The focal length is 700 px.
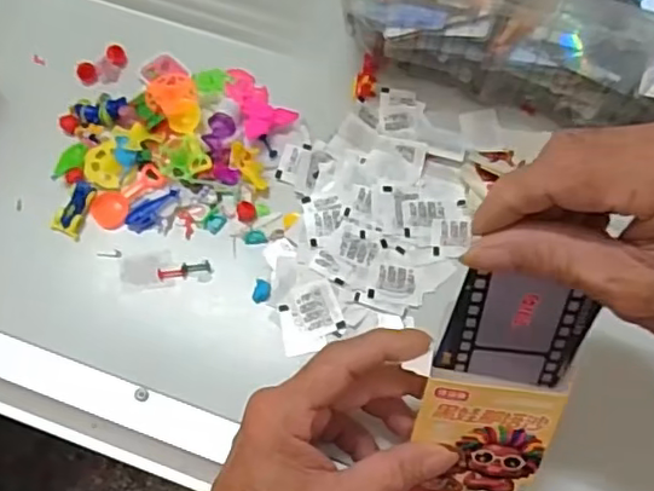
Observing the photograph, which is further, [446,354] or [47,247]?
[47,247]

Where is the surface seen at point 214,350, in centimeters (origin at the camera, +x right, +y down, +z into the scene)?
(-6.8, 6.4, 41.5)

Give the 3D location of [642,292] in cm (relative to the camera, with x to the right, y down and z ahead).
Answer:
(11.0, 1.7, 24.2)

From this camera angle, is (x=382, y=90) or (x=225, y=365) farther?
(x=382, y=90)

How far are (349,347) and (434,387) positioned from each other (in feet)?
0.142

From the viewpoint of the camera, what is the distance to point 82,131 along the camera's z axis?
454 mm

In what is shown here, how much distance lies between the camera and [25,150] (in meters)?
0.452

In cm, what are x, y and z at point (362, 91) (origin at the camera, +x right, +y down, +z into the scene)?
(2.3, -9.8, 46.1)

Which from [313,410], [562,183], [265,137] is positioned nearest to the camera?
[562,183]

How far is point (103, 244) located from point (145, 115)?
0.087m

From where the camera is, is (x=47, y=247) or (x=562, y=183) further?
(x=47, y=247)

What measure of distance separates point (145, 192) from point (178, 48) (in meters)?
0.108

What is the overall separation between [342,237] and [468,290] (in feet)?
0.446

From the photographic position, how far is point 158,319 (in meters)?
0.422

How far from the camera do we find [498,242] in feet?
0.884

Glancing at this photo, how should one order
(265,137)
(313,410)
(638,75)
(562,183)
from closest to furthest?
(562,183) < (313,410) < (638,75) < (265,137)

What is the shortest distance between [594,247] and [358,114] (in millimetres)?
232

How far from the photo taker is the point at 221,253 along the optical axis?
42.8 centimetres

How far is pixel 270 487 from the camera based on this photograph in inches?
12.26

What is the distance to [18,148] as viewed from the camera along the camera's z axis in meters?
0.453

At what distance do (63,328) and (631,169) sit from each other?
332 millimetres

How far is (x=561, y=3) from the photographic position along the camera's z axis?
0.411m

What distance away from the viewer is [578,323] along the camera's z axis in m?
0.306
